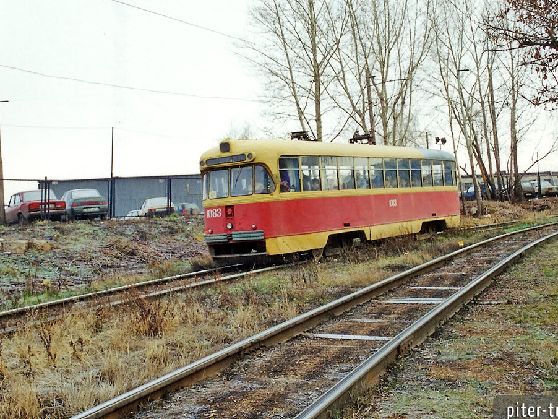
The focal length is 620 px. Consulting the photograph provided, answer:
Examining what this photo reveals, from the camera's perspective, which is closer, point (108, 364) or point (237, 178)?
point (108, 364)

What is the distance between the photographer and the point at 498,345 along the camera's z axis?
6147 millimetres

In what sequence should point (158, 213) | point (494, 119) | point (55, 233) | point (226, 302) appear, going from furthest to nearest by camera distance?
point (494, 119) → point (158, 213) → point (55, 233) → point (226, 302)

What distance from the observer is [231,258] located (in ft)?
46.5

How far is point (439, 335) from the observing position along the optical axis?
676 cm

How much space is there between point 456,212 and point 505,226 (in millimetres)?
3772

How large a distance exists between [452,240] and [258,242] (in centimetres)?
721

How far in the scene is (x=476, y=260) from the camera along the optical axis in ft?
43.3

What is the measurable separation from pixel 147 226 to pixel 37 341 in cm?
1386

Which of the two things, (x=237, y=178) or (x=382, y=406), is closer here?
(x=382, y=406)

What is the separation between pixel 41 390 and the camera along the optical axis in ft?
17.2

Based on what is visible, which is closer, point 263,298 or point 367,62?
point 263,298

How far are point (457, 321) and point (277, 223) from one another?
6.67 metres

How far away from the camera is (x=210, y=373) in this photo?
219 inches

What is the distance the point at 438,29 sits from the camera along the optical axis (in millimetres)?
33082

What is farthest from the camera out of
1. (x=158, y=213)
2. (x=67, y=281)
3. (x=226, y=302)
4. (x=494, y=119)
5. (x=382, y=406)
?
(x=494, y=119)

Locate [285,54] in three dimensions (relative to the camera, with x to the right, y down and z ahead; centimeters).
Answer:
(31, -744, 2994)

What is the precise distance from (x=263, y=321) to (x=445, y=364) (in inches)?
103

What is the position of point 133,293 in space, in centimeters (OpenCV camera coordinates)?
(-204, 118, 885)

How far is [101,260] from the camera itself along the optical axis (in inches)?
634

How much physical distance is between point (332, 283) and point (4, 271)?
753cm

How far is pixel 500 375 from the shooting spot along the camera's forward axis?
5.18 metres

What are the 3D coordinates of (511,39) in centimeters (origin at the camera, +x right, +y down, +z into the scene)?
(361, -264, 957)
